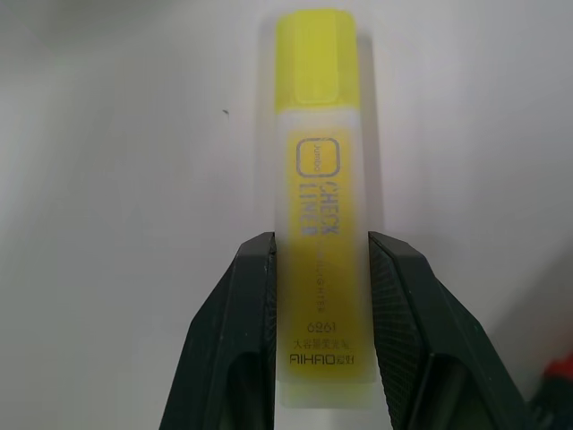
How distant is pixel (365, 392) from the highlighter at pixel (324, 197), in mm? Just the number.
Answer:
48
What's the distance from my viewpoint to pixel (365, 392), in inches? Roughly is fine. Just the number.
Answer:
3
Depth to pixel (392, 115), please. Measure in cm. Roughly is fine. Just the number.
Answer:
11
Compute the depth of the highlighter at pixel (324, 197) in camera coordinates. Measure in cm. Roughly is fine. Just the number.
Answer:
9
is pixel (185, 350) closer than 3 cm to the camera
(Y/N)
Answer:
N.
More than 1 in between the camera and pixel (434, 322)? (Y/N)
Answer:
Y.
